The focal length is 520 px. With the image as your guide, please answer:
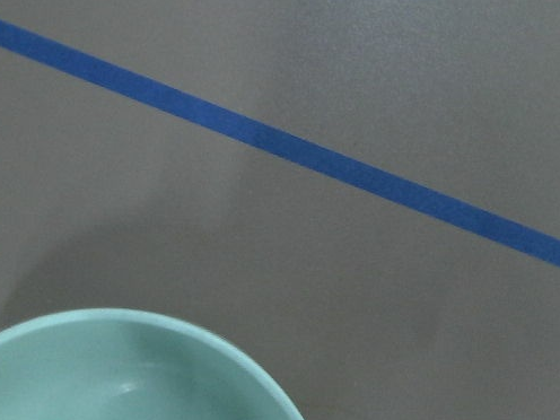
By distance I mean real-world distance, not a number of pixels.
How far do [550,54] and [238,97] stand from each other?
125 mm

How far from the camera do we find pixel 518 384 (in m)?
0.208

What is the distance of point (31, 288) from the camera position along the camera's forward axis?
0.205 m

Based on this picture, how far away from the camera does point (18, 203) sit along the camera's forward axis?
20.5cm

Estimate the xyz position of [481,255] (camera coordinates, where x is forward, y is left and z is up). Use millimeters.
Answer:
(208, -80, -18)

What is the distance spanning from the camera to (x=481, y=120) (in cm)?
20.9

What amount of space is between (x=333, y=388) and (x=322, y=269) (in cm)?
4.8

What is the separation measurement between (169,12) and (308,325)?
0.446 feet

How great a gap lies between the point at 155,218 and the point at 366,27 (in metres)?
0.113

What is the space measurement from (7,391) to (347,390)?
0.402 ft

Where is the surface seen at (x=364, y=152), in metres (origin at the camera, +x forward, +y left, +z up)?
(0.208, -0.033, 0.023)

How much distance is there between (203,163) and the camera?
207 millimetres

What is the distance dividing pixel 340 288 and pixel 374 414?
52mm

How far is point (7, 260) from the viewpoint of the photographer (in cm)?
20.5

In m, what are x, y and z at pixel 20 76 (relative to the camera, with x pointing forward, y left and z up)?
(0.206, 0.103, 0.053)

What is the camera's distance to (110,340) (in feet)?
0.558

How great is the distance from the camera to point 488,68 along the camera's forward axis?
0.209m

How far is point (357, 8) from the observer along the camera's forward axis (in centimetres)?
20.8
